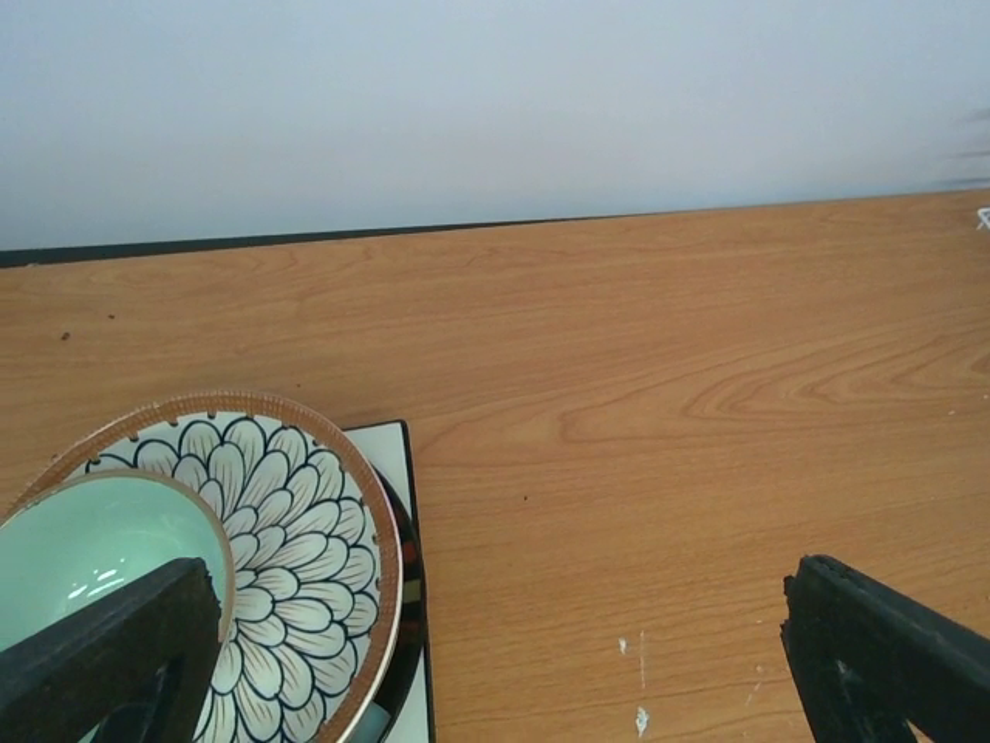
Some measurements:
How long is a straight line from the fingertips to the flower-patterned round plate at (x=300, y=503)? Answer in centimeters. 25.3 centimeters
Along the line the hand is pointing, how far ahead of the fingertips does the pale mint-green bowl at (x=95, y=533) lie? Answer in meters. 0.144 meters
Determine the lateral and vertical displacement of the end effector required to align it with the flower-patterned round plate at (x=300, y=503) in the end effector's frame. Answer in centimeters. 10.5 centimeters left; 12.8 centimeters down
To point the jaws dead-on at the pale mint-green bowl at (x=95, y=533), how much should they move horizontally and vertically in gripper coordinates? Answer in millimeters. 184 millimeters left; 109 millimeters down
